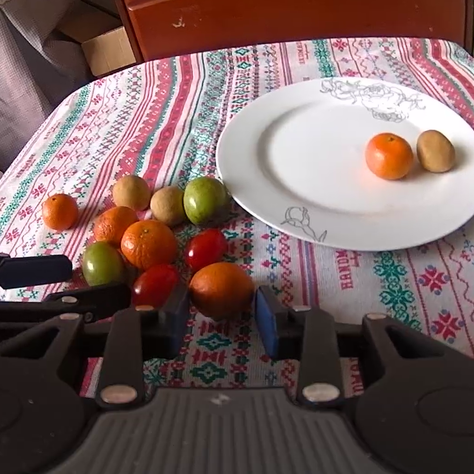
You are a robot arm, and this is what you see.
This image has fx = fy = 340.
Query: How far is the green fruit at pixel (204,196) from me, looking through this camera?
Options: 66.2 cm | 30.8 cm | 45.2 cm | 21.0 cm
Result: 21.0 cm
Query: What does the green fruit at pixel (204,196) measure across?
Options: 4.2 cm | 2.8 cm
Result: 2.8 cm
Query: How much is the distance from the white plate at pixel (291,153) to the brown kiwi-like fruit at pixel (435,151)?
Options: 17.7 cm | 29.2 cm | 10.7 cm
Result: 10.7 cm
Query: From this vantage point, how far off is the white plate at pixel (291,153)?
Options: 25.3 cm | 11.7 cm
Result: 25.3 cm
